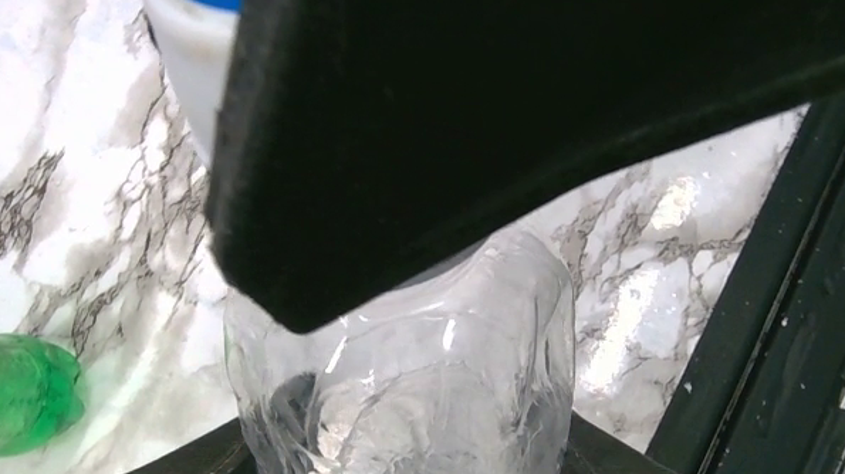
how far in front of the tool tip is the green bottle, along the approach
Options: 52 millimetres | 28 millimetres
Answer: 52 millimetres
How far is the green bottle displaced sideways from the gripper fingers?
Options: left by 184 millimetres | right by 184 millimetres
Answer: left by 184 millimetres
